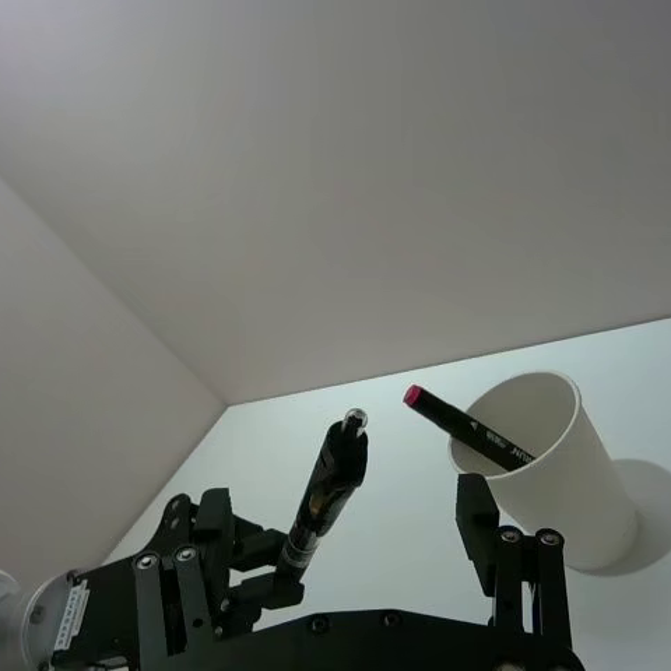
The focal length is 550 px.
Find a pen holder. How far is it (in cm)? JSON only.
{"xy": [568, 489], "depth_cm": 31.1}
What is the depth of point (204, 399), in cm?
104.1
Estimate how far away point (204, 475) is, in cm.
85.9
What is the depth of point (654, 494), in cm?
37.5
